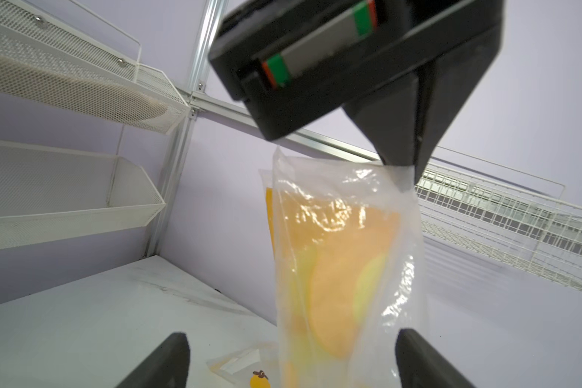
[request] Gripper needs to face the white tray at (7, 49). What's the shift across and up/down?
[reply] That's 25.6 cm to the left and 10.1 cm up.
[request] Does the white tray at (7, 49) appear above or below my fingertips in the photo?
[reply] The white tray at (7, 49) appears above the fingertips in the photo.
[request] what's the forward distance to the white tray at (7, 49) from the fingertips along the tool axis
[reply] Roughly 19.4 cm ahead of the tips.
